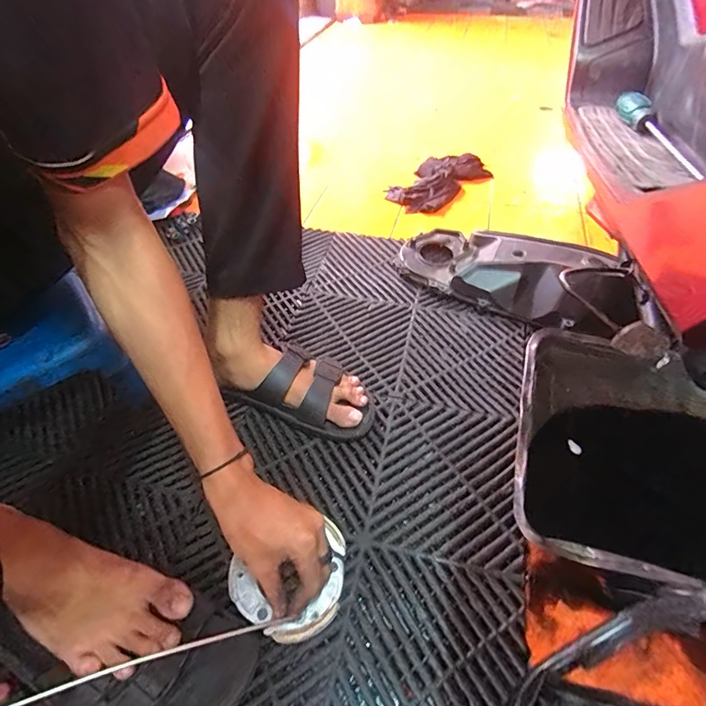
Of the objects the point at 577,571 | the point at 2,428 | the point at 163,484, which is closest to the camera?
the point at 577,571

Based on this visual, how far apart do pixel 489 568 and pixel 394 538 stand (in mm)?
105

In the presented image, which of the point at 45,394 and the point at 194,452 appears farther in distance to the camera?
the point at 45,394

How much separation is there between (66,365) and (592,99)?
0.794 meters

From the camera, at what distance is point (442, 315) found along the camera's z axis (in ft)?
2.326

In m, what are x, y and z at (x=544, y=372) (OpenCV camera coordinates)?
(0.272, 0.028, 0.579)

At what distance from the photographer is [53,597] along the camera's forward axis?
1.224 ft

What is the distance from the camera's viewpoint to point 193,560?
18.05 inches

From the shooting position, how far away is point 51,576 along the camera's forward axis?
37.6 cm

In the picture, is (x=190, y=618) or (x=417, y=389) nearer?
(x=190, y=618)

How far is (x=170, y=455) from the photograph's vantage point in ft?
1.771

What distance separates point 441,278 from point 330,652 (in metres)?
0.565

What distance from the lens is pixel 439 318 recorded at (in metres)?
0.706

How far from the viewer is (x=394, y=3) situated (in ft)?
7.300

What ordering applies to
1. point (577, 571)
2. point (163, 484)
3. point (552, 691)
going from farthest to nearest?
1. point (163, 484)
2. point (577, 571)
3. point (552, 691)

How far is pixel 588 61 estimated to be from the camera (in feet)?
1.976

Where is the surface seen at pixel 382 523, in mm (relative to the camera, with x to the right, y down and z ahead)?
(35, 200, 481)

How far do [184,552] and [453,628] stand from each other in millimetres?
302

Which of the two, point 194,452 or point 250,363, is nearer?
point 194,452

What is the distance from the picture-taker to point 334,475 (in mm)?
520

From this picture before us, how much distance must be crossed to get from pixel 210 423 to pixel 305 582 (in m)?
0.167

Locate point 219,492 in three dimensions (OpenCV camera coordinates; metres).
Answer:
(-0.119, 0.124, 0.365)

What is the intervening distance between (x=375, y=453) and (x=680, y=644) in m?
0.353
